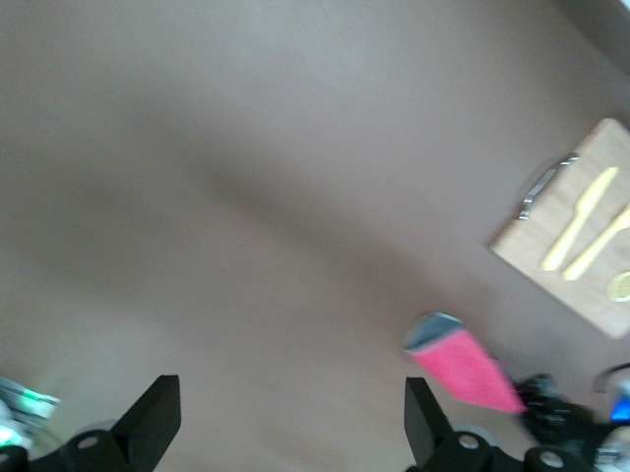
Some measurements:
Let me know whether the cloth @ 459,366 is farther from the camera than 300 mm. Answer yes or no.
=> yes
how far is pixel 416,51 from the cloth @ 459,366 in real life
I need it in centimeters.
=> 48.4 cm
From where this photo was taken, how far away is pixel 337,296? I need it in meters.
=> 0.597 m
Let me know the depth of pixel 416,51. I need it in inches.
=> 18.3 in
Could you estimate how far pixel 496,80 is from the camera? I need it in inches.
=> 19.3 in
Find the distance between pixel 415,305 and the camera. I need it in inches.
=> 24.5 in
